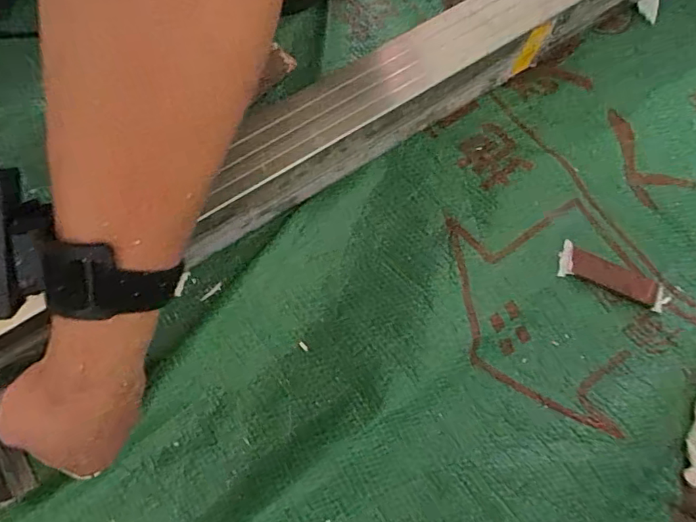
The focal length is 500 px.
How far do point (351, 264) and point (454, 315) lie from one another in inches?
3.64

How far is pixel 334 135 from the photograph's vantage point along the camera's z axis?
37.8 centimetres

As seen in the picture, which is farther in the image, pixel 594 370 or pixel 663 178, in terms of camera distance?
pixel 663 178

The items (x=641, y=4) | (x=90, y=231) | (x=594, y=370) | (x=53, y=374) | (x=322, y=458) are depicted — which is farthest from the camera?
(x=641, y=4)

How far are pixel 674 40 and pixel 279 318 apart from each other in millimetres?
674

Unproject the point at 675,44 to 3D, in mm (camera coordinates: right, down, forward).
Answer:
(442, -293, 678)

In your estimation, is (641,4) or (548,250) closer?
(548,250)

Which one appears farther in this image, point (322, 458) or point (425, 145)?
point (425, 145)

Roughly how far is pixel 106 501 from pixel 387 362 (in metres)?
0.220

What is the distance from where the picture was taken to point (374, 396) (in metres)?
0.355

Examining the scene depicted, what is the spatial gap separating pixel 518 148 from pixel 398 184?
0.116m

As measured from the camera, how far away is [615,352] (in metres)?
0.391

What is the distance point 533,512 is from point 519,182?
254 mm

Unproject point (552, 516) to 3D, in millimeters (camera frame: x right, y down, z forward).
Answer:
(142, 177, 347)

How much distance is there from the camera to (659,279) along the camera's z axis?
41.5 cm

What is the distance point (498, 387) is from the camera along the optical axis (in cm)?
37.9

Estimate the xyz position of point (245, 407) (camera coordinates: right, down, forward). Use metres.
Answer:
(-0.076, 0.109, 0.372)

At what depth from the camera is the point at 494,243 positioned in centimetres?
40.8

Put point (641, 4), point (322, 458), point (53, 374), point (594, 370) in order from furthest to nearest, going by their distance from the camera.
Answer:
point (641, 4)
point (594, 370)
point (322, 458)
point (53, 374)

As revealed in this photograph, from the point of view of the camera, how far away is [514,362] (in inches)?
15.34

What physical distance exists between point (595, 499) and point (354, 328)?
0.681ft

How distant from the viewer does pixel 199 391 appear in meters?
0.376

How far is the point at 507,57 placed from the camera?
425 millimetres
